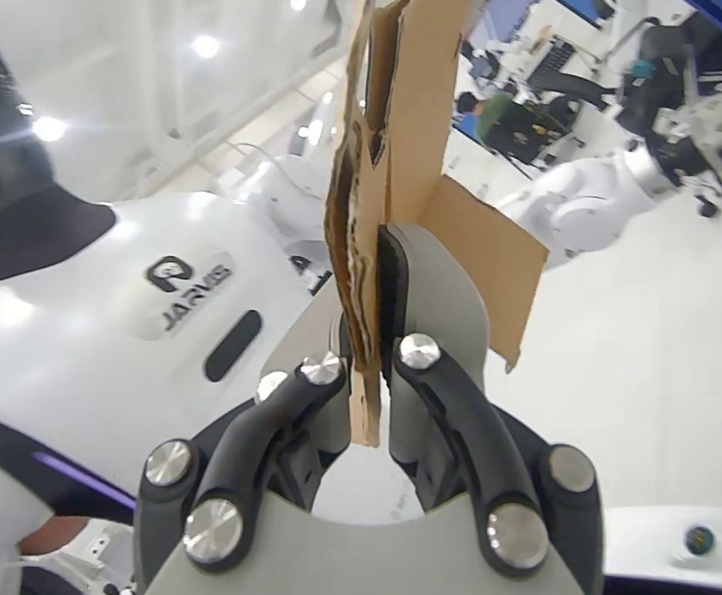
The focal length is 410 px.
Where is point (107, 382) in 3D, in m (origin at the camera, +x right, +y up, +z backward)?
(-0.173, -0.060, -0.289)

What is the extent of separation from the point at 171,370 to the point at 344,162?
266 millimetres

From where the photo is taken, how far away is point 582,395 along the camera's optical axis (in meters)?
1.829

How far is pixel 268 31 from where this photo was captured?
5.012 metres

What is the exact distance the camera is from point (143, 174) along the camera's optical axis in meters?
5.066

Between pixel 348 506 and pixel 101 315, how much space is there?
270mm

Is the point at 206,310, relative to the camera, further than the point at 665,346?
No

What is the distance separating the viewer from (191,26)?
4241 millimetres

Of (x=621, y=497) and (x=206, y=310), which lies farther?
(x=621, y=497)

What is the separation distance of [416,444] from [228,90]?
6.031m

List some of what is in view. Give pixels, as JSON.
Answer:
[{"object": "carton", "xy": [418, 102]}]

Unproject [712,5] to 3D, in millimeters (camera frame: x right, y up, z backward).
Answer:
(856, 701, -891)

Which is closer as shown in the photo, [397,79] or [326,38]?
[397,79]

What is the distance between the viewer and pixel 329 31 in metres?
5.739

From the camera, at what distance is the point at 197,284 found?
1.086ft

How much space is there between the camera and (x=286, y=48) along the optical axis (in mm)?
5425

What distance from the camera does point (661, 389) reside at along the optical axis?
4.852 ft
